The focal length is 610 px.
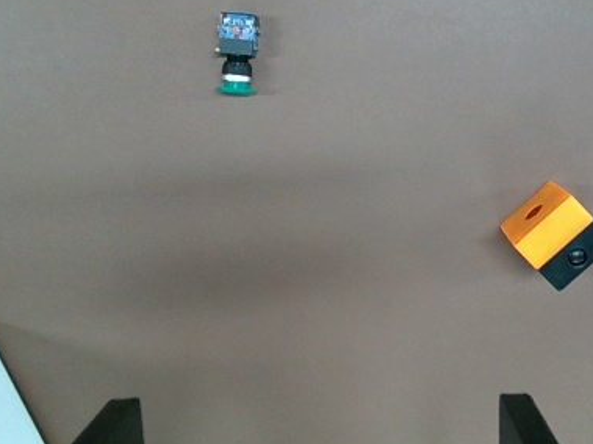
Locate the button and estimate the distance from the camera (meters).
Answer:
(237, 52), 0.592 meters

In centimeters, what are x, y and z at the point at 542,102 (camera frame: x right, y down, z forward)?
(24.8, -12.1, 58.3)

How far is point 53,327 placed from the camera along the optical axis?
2.369 feet

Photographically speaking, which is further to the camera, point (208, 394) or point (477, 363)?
point (208, 394)

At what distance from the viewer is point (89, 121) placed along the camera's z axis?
655 millimetres

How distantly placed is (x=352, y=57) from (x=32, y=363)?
504 mm

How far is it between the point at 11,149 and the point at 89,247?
0.132 meters

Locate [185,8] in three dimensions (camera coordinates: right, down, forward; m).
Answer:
(-0.111, -0.215, 0.612)

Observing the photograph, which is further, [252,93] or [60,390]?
[60,390]

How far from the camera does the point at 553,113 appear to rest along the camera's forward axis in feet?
1.916

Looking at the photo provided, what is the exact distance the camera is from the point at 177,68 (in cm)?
62.8

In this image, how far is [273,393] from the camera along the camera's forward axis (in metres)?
0.708

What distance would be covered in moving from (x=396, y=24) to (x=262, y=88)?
151mm

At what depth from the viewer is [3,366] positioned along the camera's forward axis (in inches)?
29.17

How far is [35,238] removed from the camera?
2.289 ft

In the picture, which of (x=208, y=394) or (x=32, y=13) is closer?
(x=32, y=13)

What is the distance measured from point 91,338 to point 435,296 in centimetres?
39.0

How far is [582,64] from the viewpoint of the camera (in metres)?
0.568
